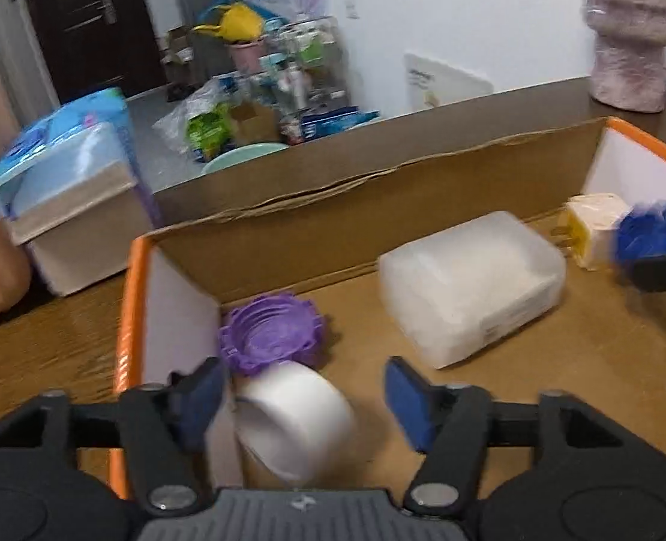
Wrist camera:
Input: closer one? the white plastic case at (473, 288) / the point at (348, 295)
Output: white plastic case at (473, 288)
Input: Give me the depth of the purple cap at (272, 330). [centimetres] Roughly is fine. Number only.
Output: 23
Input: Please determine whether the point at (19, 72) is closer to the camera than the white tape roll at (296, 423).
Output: no
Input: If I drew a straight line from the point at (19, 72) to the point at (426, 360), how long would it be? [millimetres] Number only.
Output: 4011
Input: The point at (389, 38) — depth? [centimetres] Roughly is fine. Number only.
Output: 136
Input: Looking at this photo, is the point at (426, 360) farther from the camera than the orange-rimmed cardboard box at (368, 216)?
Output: no
